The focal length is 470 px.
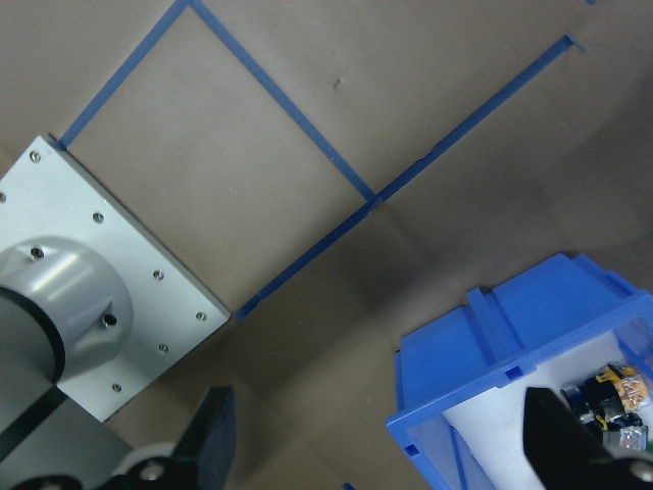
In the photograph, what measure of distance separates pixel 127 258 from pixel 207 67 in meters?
0.203

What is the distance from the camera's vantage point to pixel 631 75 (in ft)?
1.273

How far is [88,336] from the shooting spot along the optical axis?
1.431ft

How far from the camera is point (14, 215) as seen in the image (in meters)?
0.473

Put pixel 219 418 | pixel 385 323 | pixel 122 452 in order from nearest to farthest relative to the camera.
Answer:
pixel 219 418
pixel 122 452
pixel 385 323

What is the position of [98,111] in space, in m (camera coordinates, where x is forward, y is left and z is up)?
(0.442, 0.218, 0.125)

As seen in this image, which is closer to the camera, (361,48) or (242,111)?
(361,48)

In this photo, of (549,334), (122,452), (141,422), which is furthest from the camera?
(141,422)

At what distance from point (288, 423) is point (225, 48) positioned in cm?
39.0

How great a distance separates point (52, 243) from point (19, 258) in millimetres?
31

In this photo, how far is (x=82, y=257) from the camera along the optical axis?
1.511ft

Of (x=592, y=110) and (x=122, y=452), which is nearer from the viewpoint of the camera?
(x=122, y=452)

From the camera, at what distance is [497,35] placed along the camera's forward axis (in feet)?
1.278

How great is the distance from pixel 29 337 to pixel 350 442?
335mm

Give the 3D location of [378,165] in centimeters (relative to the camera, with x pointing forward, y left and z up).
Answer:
(43.1, -4.3, 7.3)

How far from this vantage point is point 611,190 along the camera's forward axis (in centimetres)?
41.7

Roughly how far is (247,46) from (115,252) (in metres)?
0.238

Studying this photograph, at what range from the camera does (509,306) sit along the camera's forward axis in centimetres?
40.8

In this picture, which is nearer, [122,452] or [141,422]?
[122,452]

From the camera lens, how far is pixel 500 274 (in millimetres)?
450

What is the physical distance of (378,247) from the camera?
1.491 feet

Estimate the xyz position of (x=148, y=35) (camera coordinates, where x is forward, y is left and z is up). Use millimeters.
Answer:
(417, 161, 186)

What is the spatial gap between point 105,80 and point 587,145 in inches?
17.09
